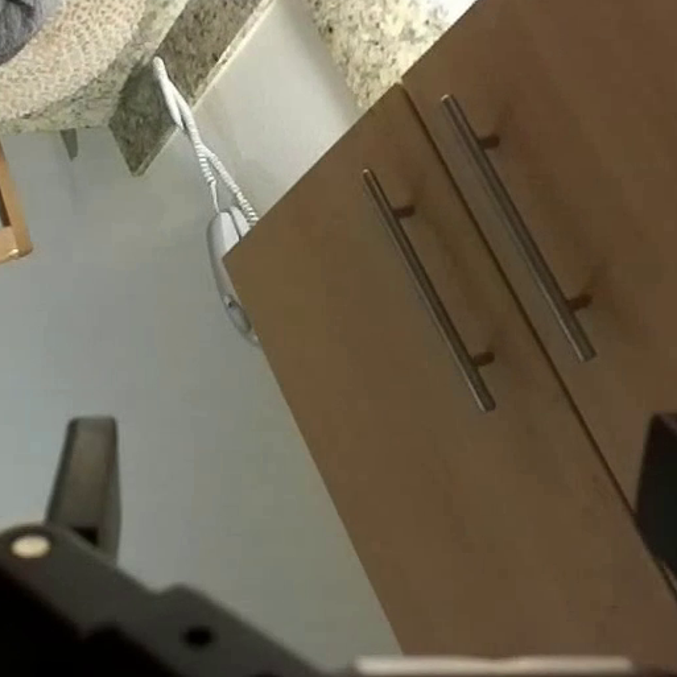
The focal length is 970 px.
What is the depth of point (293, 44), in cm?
123.7
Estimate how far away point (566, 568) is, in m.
0.69
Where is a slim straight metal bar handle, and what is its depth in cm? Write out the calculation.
Pixel: (478, 144)
Edges: (456, 100), (593, 357)
Apparent size = √((593 - 456)² + (357 - 100)²) = 291 px
Actual size ≈ 19.8 cm
Distance from the camera = focal length × actual size / apparent size = 970 × 19.8 / 291 = 66.0 cm
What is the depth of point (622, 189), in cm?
60.6
